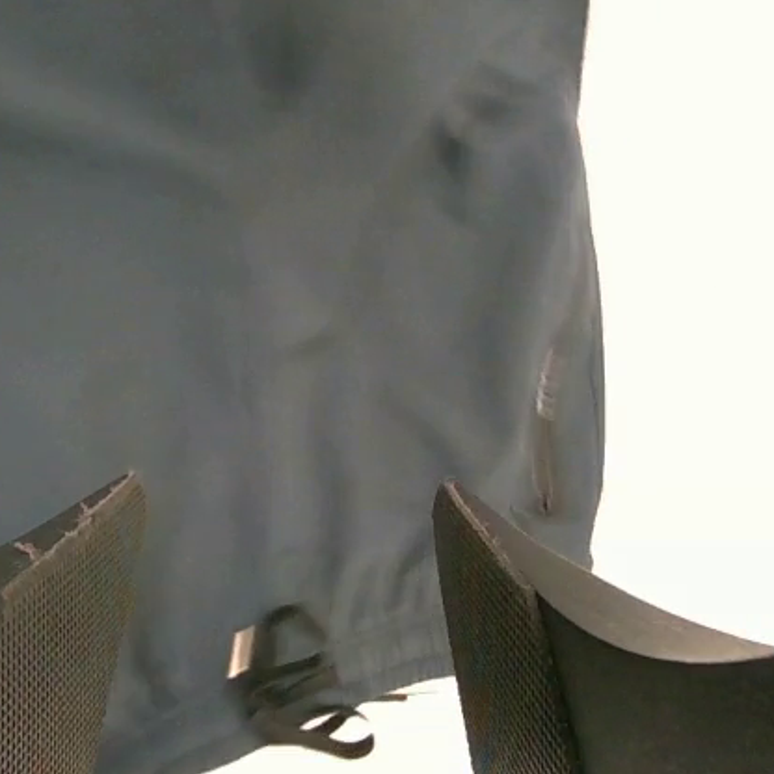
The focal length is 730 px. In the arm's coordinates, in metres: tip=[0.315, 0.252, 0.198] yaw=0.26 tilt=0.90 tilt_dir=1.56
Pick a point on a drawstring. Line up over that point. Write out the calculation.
Drawstring: at (300, 696)
Going straight down, the gripper lands at: (163, 437)
Gap right in the image ≈ 0.066 m
Gap up in the image ≈ -0.129 m
Image right, in the arm's axes = (cos(yaw), sin(yaw)) = (cos(0.26), sin(0.26)) = (0.966, 0.257)
Image up, in the arm's axes = (-sin(yaw), cos(yaw)) = (-0.257, 0.966)
Move = gap right · image right + gap up · image up = 0.066 · (0.966, 0.257) + (-0.129) · (-0.257, 0.966) = (0.097, -0.108) m
Target = tip + move = (0.315, 0.252) + (0.097, -0.108) = (0.412, 0.144) m
Length of the move = √(0.097² + (-0.108)²) = 0.145 m
Lined up to begin with (within 0.02 m)? 0.145 ≥ 0.02, so no
